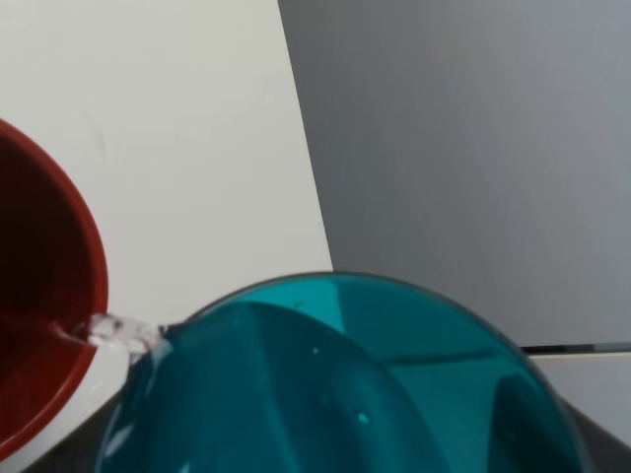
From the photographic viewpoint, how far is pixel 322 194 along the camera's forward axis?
0.504 m

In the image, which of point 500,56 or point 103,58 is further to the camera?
point 500,56

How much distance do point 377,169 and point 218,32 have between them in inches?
7.99

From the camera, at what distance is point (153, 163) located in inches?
10.19

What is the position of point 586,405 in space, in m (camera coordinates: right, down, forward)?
(0.170, 0.106, 0.385)

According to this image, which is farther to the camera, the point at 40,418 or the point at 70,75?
the point at 70,75

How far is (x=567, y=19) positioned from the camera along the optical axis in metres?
0.367

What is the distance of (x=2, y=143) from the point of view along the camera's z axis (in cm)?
14.1

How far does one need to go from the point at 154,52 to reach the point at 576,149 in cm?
25.3

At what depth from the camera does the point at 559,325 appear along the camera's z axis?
389 mm

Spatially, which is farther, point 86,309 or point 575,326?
point 575,326

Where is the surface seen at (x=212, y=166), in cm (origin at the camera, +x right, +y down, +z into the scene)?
(-4.9, -3.4, 28.0)

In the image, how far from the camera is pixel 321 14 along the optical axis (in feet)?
1.582

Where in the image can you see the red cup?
(38, 325)

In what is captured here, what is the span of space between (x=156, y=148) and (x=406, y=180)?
23.2cm

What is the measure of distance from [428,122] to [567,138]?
0.097 meters

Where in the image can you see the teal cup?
(335,383)

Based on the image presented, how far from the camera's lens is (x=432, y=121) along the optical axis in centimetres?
43.0

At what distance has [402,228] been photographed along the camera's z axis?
45.6cm
